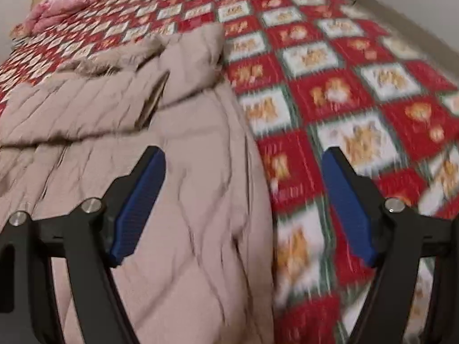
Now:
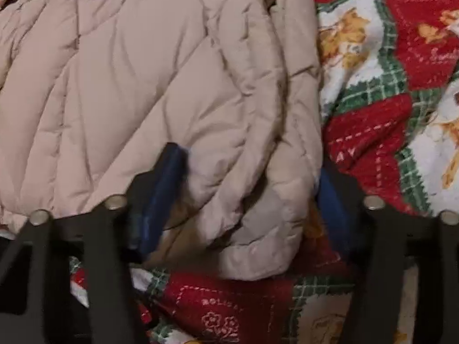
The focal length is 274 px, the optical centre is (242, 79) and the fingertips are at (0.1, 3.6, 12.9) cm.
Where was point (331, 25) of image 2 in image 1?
[285, 239]
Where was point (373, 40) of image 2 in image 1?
[315, 253]
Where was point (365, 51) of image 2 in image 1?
[309, 262]
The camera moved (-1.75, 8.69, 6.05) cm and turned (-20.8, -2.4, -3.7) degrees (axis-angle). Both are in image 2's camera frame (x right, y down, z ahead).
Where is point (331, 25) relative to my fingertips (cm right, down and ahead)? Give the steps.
Match in image 1: (285, 239)
Lens distortion: too large to triangulate
Depth by eye ≈ 15.5 cm
Right of the camera ≈ 5.3 cm
Down from the camera ≈ -3.3 cm
From the fingertips = (right, down, depth) - fingertips = (5.3, -3.3, 15.5) - (0.1, 3.6, 12.9) = (5.2, -6.9, 2.6) cm
Between the fingers? no
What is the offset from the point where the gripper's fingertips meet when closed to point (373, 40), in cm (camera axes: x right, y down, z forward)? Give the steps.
Match in image 1: (315, 253)
Lens distortion: too large to triangulate
Depth by eye ≈ 14.2 cm
Right of the camera ≈ 7.4 cm
Down from the camera ≈ -2.3 cm
From the fingertips = (right, down, depth) - fingertips = (7.4, -2.3, 14.2) - (0.1, 3.6, 12.9) = (7.3, -5.9, 1.3) cm
Between the fingers? no
